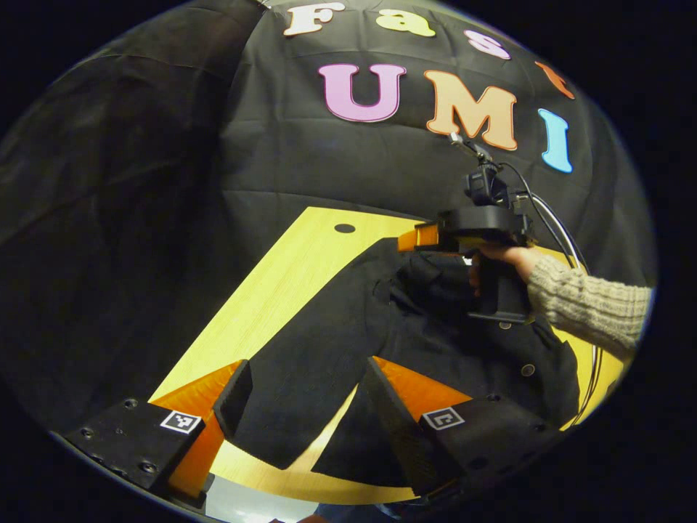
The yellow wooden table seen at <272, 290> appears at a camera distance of 32.3 cm.
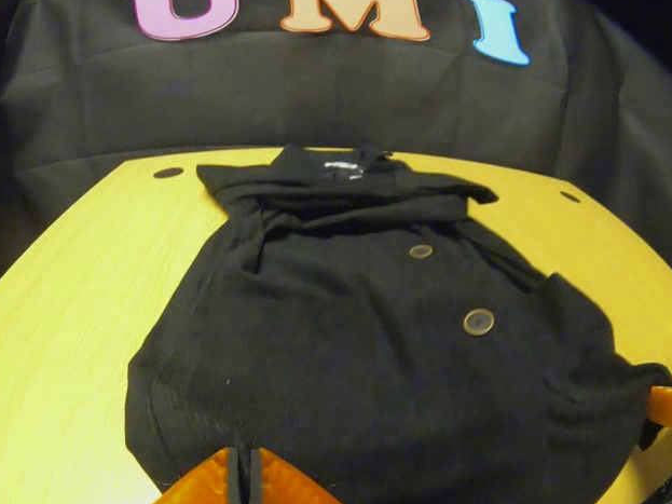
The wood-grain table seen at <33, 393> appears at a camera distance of 13.5 cm.
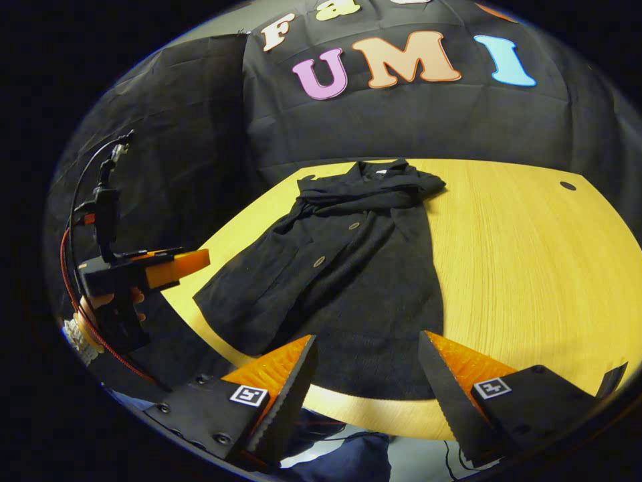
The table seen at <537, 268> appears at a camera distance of 18.3 cm.
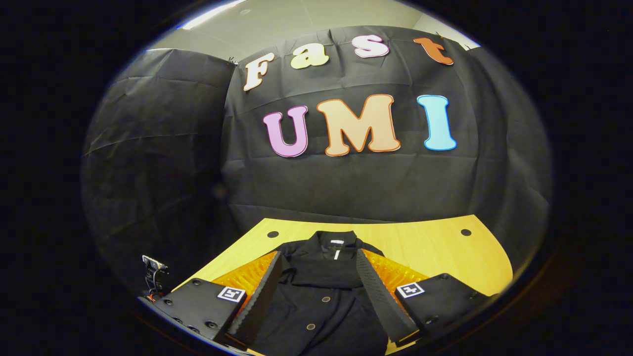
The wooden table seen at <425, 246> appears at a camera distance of 42.6 cm.
